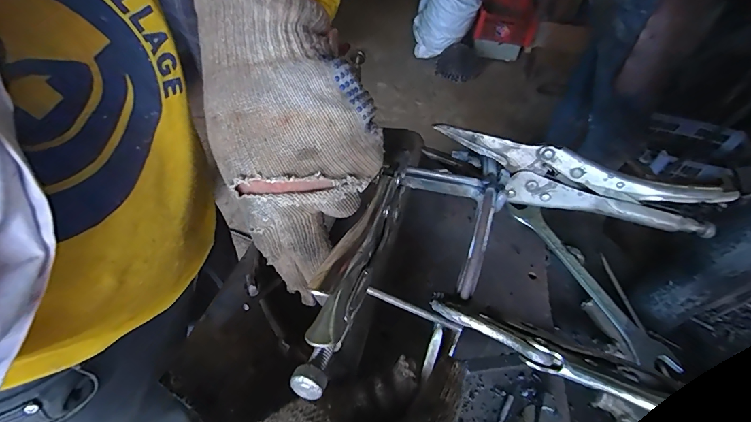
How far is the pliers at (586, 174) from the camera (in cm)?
27.7
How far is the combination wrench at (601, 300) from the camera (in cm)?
37.3
